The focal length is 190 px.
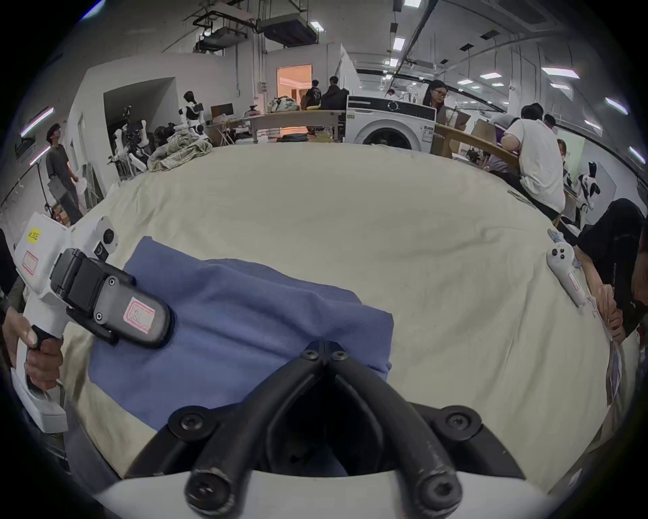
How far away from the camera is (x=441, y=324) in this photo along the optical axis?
138 millimetres

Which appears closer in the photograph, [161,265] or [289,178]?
[161,265]

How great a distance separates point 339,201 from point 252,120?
1.54 metres

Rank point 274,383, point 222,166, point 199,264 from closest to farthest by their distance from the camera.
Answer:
point 274,383 → point 199,264 → point 222,166

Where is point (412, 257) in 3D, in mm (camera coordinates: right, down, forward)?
(98, -3, 197)

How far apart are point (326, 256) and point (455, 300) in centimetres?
13.8

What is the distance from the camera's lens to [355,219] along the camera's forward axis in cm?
24.9

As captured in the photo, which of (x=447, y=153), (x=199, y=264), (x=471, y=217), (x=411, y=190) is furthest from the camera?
(x=447, y=153)

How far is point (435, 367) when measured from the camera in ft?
0.37

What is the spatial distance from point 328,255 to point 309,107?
5.257ft

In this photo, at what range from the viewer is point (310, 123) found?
4.037ft

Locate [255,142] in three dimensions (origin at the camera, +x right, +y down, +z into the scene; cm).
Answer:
(-64.3, -110.0, 150.7)

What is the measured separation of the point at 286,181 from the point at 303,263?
0.23 m

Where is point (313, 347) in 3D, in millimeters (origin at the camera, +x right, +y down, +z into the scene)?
(-6, 48, 98)

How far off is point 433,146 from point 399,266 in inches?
51.88

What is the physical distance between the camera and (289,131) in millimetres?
1748

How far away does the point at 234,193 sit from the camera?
0.32 m

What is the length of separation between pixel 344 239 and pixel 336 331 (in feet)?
0.41

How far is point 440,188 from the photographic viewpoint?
1.204 feet

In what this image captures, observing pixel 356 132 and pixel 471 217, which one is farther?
pixel 356 132

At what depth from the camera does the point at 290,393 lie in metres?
0.06

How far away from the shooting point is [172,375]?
95 millimetres

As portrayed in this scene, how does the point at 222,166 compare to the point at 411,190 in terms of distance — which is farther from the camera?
the point at 222,166
